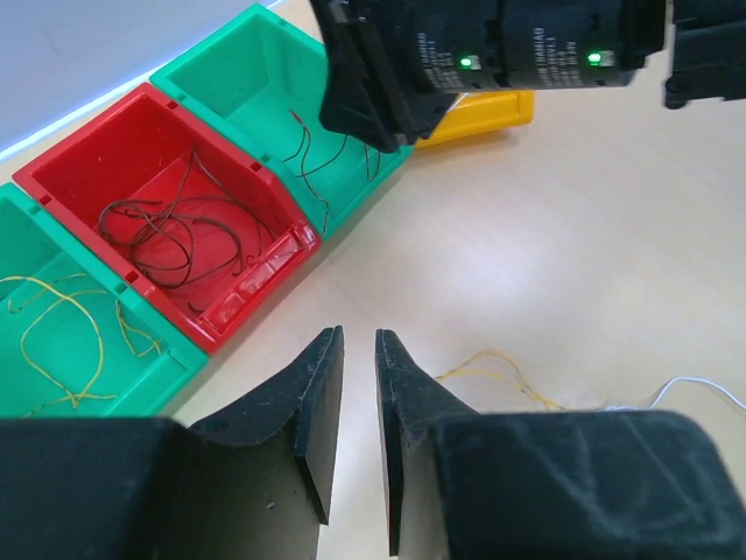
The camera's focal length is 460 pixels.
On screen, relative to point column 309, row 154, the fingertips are lower.
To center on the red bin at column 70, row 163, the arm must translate left.
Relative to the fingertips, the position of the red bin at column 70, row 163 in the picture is higher.
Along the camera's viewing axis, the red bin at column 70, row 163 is 33.0 centimeters out.
